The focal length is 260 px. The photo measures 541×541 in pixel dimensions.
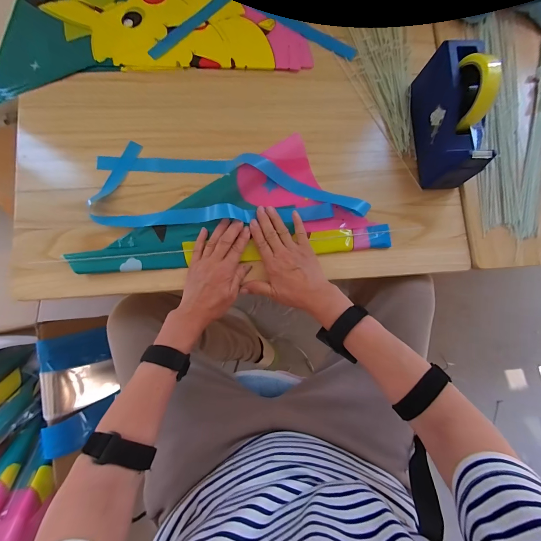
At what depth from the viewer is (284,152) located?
446mm

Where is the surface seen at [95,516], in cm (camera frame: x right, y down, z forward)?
(-16.1, 22.6, 24.0)

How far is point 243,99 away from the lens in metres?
0.49

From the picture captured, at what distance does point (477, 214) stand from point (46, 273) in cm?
73.3

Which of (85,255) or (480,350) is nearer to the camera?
(85,255)

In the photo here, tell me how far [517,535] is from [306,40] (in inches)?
27.29

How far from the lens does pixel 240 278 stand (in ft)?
1.39

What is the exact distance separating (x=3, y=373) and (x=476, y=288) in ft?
5.03

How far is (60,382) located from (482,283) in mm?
1370

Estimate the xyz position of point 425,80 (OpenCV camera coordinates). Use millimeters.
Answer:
(263, -321, 441)

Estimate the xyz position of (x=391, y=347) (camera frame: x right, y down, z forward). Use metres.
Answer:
(0.143, 0.091, 0.308)

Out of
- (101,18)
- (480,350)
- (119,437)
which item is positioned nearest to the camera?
(119,437)

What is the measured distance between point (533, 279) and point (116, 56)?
1474 millimetres

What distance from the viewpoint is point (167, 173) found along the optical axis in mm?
461

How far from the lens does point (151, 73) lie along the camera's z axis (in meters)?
0.47

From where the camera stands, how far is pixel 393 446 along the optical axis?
1.273 feet

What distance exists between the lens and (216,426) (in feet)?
1.30

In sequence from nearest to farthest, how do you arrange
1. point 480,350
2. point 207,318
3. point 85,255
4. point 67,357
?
point 207,318, point 85,255, point 67,357, point 480,350

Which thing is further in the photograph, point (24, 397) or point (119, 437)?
point (24, 397)

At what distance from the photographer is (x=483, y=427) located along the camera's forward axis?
256 millimetres

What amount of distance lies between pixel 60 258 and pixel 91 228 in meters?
0.07

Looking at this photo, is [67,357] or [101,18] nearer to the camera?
[101,18]

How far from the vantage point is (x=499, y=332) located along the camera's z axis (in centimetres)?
97.8
